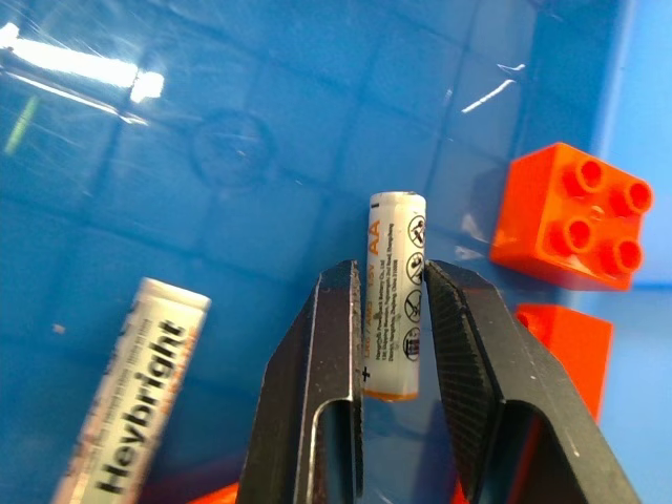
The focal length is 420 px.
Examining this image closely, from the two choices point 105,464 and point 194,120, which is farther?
point 194,120

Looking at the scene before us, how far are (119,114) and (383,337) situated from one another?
0.275 feet

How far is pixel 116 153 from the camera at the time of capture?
0.326 feet

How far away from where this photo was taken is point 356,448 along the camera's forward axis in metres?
0.064

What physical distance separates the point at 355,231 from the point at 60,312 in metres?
0.075

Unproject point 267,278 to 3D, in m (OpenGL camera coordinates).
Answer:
(-0.016, -0.007, -0.107)

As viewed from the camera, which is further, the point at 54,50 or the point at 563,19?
the point at 563,19

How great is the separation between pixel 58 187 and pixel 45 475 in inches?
2.52

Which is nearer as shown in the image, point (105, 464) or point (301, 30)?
point (105, 464)

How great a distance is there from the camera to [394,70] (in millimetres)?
125

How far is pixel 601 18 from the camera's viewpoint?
149 millimetres

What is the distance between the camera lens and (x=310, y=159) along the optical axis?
0.114 metres

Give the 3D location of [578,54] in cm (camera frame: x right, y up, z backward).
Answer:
(8.7, 7.0, -14.5)

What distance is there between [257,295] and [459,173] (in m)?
0.071

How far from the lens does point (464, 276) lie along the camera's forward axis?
0.089 m

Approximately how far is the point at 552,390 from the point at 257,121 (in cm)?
9.1

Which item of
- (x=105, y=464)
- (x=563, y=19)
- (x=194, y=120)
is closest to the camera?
(x=105, y=464)

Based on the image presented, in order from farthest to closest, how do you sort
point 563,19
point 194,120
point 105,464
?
point 563,19 → point 194,120 → point 105,464

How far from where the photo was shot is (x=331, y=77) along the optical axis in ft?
0.389

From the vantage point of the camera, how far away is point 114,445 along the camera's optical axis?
0.265 ft

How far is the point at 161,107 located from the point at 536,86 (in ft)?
0.391

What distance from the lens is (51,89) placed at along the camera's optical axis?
9.7 centimetres

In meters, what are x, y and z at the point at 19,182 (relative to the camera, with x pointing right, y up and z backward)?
(-0.071, 0.016, -0.093)
